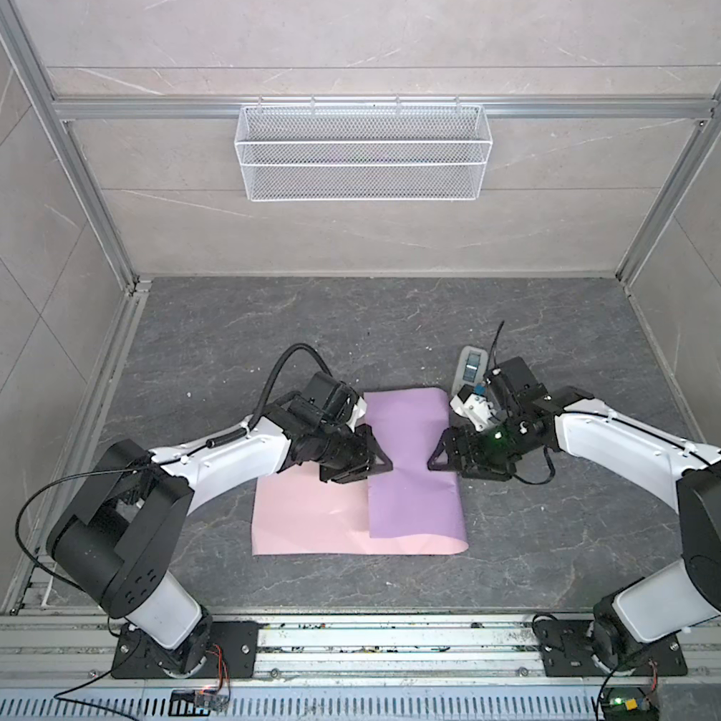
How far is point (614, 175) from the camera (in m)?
1.063
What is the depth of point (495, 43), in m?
0.858
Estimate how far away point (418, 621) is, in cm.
78.5
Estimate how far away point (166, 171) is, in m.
1.045
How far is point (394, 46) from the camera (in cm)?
86.1
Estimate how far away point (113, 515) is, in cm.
49.1
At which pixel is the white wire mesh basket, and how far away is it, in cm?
(281, 162), 95.2 cm
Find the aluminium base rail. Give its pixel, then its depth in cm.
(15, 668), 75.7 cm
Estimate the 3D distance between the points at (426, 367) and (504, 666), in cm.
51.7
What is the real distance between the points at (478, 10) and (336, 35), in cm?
22.7
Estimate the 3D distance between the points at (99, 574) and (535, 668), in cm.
62.3
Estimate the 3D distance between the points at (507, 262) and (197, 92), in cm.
76.4
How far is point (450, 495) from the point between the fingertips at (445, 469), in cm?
4.9
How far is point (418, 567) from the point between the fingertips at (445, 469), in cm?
15.8
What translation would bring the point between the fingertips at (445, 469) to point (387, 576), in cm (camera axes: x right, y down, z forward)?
-9.9, 15.5, -4.7
